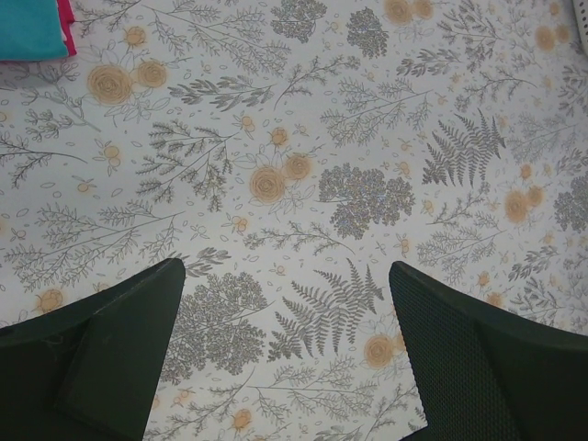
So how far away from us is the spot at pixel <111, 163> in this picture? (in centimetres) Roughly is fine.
34
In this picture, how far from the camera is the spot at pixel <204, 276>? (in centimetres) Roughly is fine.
37
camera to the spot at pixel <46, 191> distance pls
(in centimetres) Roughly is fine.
32
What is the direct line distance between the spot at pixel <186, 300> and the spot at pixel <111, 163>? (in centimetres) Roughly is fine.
15
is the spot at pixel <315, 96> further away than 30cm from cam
Yes
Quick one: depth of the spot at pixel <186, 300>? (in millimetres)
361
